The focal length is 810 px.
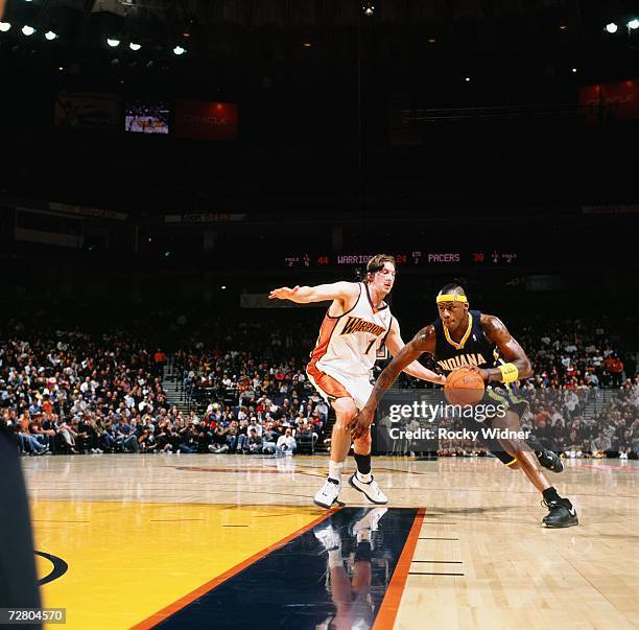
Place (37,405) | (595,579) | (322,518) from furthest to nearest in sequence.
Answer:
(37,405)
(322,518)
(595,579)

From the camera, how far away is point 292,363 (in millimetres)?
29922

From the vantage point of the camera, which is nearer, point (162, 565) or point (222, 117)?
point (162, 565)

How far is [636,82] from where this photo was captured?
36.2m

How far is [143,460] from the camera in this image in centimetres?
1969

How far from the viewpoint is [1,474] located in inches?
37.2

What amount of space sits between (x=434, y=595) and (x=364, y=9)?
3053cm

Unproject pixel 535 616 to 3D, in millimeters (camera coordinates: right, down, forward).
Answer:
(1109, 1551, 4164)

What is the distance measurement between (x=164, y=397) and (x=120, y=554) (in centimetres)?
1984

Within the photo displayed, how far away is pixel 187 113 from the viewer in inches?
1532

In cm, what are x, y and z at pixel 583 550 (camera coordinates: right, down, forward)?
(206, 183, 632)

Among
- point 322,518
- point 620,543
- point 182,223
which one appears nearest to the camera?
point 620,543

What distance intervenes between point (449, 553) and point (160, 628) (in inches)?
114

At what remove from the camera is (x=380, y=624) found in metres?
3.97

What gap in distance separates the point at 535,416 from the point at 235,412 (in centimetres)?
944

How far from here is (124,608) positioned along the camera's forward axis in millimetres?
4277

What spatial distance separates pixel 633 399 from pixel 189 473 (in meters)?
12.4

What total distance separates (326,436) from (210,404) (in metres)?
4.18

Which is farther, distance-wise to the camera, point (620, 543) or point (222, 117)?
point (222, 117)

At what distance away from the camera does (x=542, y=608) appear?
435 centimetres

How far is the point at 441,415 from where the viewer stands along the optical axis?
21.5 metres

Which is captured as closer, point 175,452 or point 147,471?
point 147,471

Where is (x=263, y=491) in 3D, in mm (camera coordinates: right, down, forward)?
(-794, 2509, 11516)
